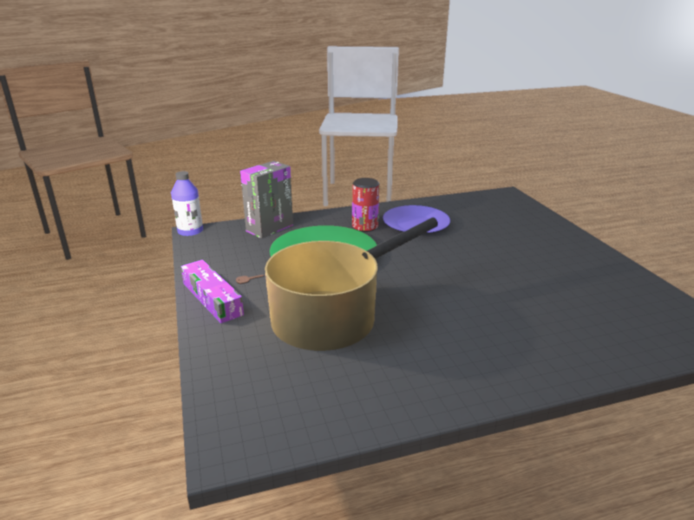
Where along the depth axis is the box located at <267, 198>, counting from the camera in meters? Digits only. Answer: 1.30
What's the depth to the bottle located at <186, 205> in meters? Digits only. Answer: 1.31
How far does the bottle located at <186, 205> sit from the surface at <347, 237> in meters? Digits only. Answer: 0.39
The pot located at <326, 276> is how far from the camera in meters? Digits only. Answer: 1.10
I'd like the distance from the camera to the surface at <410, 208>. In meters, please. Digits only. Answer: 1.46
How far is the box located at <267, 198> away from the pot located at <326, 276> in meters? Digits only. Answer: 0.31
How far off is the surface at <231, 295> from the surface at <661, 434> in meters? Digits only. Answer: 1.44
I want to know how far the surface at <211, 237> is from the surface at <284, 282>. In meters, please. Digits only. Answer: 0.37
